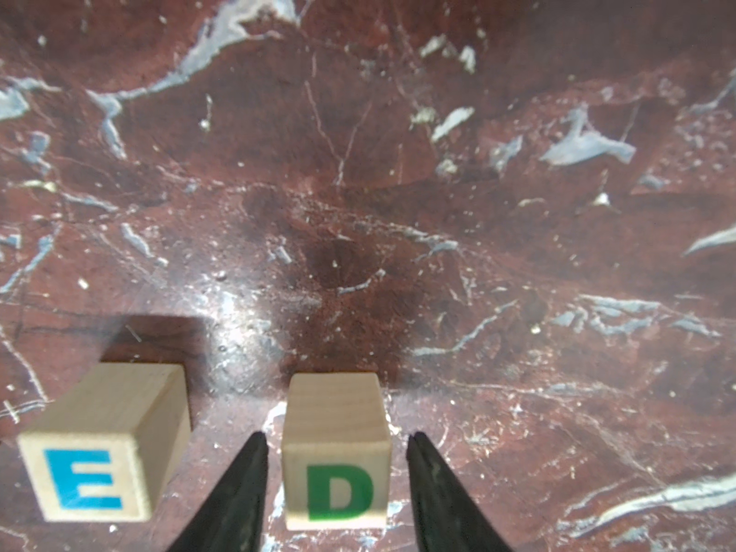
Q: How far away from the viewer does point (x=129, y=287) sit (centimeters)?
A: Approx. 9.0 centimeters
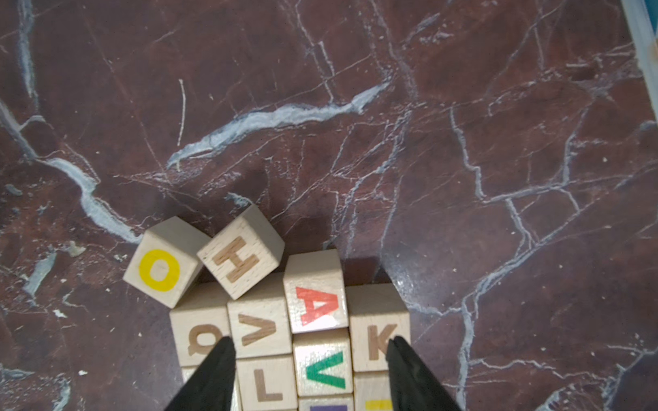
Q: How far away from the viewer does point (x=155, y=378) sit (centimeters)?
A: Approx. 17.7 centimeters
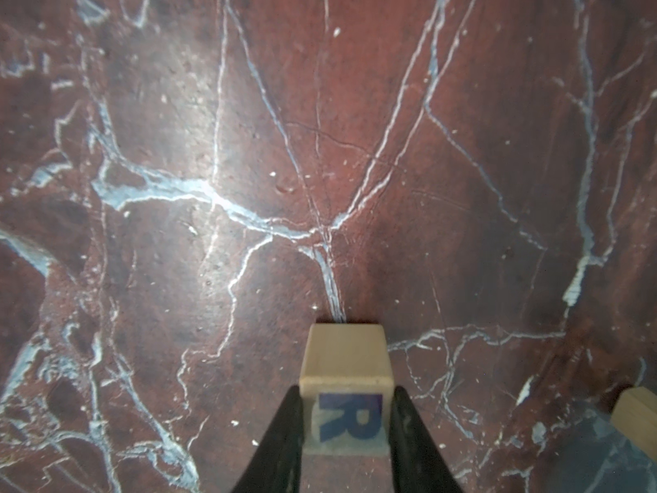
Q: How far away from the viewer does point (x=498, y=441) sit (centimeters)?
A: Approx. 13.6 centimeters
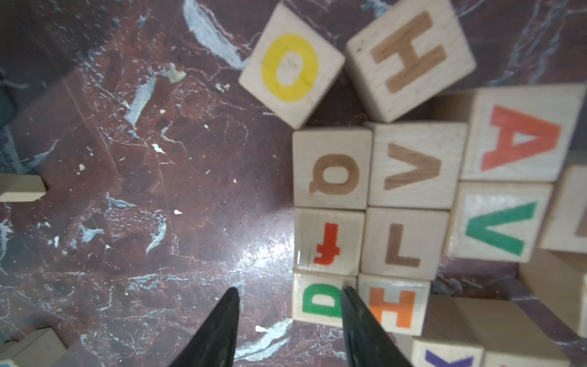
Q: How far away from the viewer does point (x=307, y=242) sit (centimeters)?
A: Approx. 9.3 centimeters
